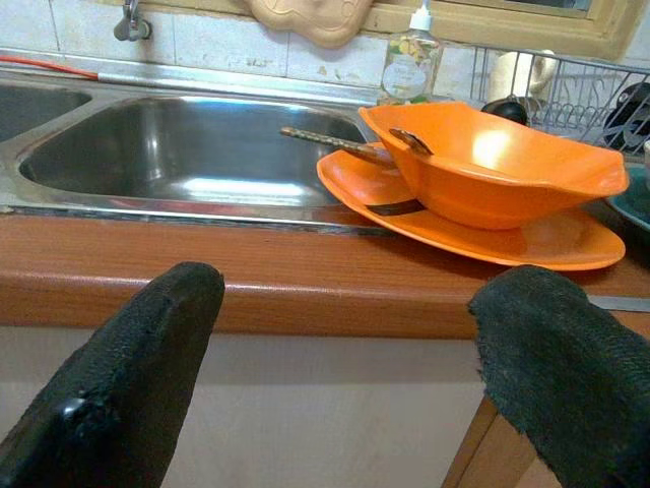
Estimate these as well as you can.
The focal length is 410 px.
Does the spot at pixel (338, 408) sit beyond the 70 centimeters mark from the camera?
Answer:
Nope.
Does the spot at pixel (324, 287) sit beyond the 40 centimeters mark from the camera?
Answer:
Nope.
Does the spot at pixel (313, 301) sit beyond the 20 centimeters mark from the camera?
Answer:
Yep.
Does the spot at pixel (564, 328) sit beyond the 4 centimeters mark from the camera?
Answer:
Yep.
